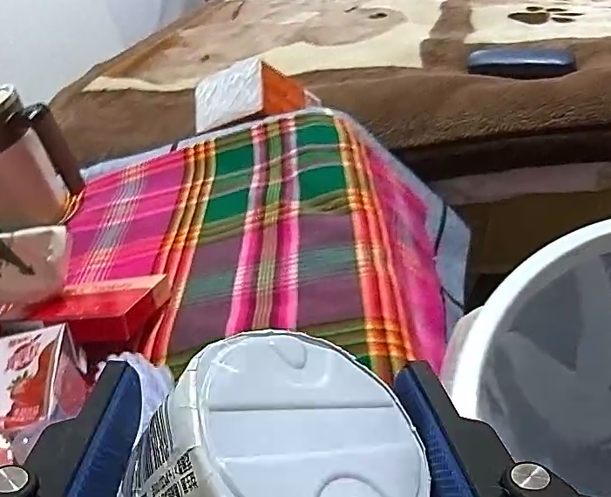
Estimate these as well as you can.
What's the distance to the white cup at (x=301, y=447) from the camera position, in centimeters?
8.1 cm
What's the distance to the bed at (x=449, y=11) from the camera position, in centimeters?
89.5 cm
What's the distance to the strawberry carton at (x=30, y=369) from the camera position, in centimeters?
25.6 cm
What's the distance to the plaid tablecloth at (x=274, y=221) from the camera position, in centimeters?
36.5 cm
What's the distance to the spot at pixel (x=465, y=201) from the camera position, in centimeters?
58.2 cm
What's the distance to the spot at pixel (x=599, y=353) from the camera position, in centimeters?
30.3 cm
